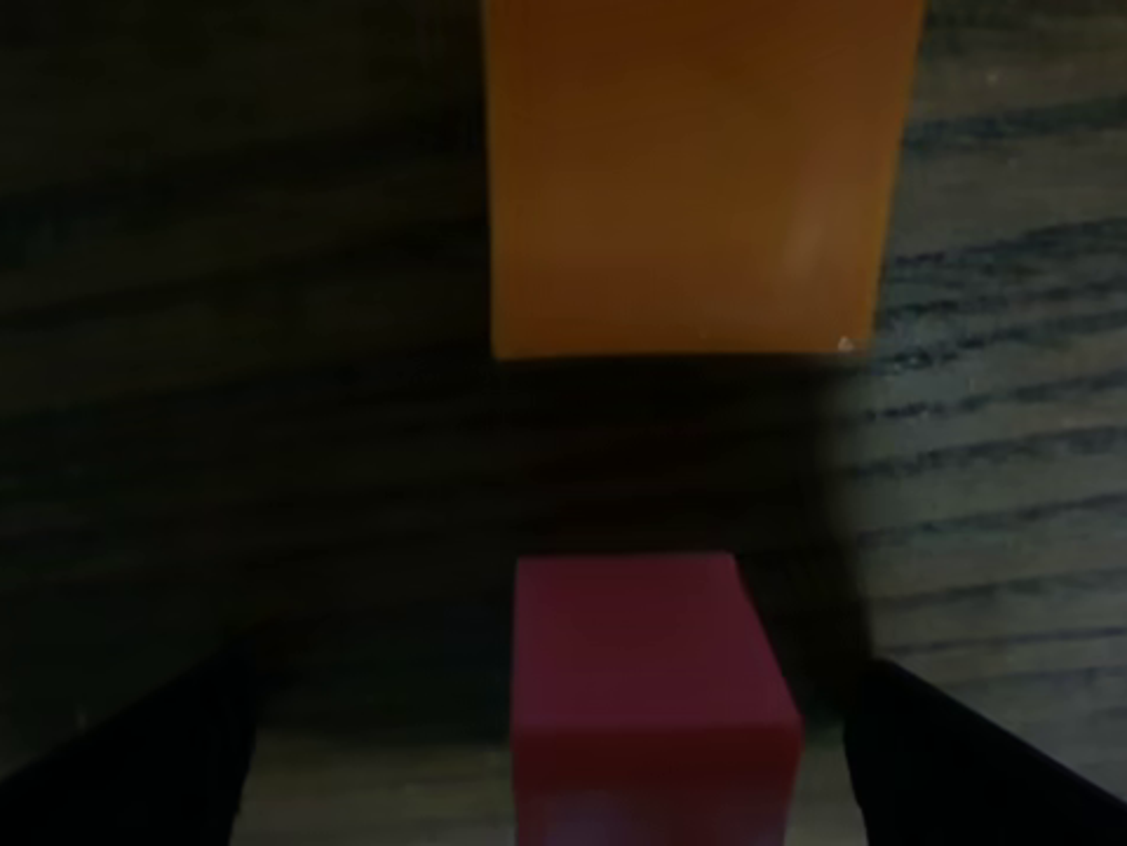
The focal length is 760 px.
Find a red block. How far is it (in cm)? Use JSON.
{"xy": [653, 713], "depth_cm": 6.4}
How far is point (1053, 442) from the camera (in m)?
0.084
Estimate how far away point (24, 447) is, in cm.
8.2
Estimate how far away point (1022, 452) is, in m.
0.084
